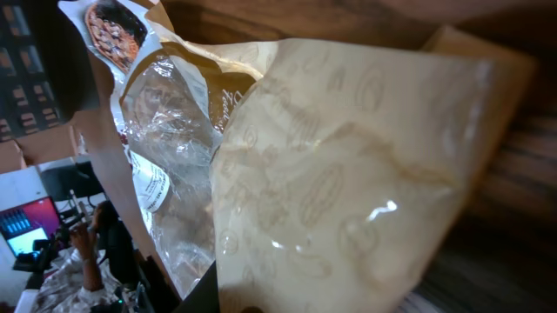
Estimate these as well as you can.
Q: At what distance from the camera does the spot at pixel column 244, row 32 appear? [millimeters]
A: roughly 103mm
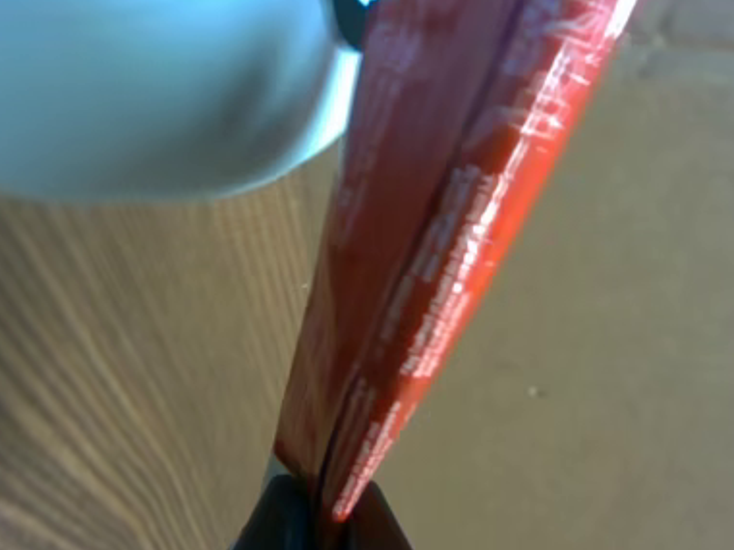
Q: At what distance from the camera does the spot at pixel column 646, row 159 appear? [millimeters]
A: roughly 224mm
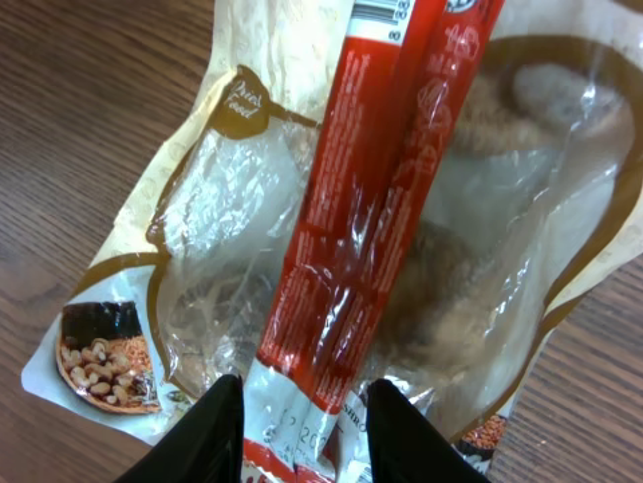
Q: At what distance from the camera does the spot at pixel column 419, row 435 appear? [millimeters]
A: roughly 67mm
